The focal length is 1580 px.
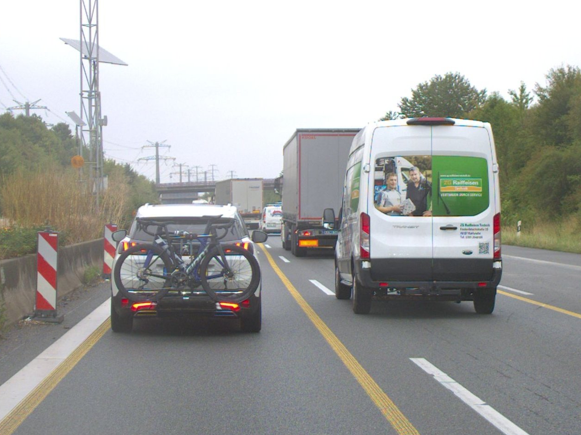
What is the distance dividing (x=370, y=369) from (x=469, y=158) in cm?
698

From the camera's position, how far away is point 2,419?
11.3 m

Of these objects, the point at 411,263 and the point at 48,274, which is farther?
the point at 48,274

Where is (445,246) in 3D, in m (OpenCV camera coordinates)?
(2.08, 0.38, 21.32)

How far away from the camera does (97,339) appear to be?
17901mm

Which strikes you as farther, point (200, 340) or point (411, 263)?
point (411, 263)

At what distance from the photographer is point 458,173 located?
2138cm

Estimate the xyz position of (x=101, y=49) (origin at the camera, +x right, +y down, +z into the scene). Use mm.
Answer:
(-5827, -5158, 48668)

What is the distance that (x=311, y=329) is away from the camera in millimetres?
19823

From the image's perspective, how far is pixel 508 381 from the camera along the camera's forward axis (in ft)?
46.1

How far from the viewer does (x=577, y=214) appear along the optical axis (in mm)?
78602

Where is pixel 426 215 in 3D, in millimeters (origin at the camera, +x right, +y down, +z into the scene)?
(1831, -34, 21380)

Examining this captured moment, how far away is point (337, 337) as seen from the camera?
733 inches

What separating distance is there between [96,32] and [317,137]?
754 cm

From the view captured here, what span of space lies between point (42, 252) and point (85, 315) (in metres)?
1.55

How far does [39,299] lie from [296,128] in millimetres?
26744

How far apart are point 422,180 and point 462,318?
6.51ft

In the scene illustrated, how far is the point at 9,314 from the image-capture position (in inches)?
728

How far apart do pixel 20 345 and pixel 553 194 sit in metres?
64.7

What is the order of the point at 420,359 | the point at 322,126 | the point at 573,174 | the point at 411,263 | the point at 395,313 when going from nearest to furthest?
the point at 420,359, the point at 411,263, the point at 395,313, the point at 322,126, the point at 573,174

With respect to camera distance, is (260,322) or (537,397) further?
(260,322)

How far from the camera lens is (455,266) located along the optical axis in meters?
21.3

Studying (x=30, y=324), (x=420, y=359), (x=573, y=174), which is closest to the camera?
(x=420, y=359)
